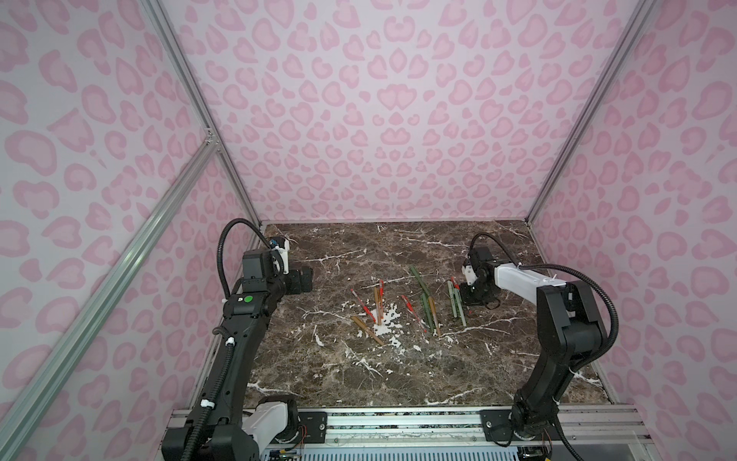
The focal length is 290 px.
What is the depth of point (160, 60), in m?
0.743
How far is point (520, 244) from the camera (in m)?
1.152
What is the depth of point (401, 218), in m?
1.261
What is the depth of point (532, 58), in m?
0.811
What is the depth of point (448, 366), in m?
0.850
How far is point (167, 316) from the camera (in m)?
0.768
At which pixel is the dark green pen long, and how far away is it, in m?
(411, 266), 1.070 m
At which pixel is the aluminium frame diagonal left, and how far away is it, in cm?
(182, 182), 78.7 cm
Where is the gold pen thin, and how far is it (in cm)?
(431, 299), 98.6 cm
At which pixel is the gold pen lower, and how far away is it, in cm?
(360, 323), 93.2 cm
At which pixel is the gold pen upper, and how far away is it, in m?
(377, 292), 1.004 m
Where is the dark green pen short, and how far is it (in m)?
(425, 301), 0.974 m
